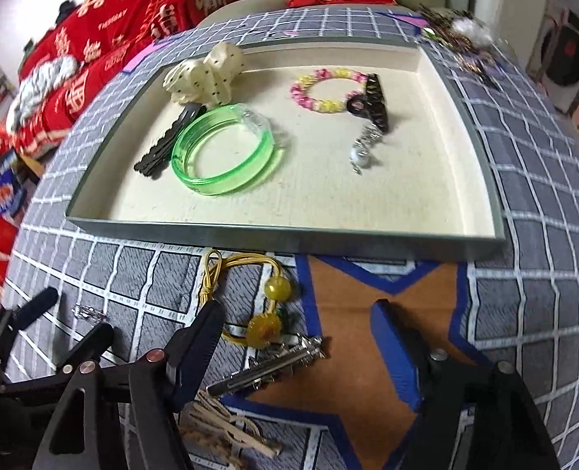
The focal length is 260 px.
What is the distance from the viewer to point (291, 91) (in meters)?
0.189

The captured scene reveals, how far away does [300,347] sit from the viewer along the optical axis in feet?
0.377

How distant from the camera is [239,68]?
205mm

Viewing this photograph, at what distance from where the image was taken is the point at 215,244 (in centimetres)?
14.2

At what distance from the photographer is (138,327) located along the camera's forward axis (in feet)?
0.442

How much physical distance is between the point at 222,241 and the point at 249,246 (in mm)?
15

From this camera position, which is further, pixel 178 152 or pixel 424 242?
pixel 178 152

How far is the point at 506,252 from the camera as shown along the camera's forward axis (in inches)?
4.59

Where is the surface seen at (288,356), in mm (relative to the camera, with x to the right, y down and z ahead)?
(-1, 59, 113)

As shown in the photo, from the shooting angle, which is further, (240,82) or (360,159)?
(240,82)

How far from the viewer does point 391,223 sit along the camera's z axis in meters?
0.137

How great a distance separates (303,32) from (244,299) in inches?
13.99

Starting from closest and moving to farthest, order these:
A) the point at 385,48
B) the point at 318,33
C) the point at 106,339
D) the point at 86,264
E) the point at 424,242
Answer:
1. the point at 424,242
2. the point at 106,339
3. the point at 86,264
4. the point at 385,48
5. the point at 318,33

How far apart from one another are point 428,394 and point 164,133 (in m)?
0.249

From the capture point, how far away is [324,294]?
0.128 m

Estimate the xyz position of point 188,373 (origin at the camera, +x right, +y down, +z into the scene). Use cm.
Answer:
(-3.3, 4.5, 6.9)

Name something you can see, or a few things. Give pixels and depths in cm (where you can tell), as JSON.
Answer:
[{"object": "silver metal hair clip", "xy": [267, 364], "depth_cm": 11.2}, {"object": "translucent green bangle", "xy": [224, 148]}]

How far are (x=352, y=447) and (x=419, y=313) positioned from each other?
7.8 centimetres
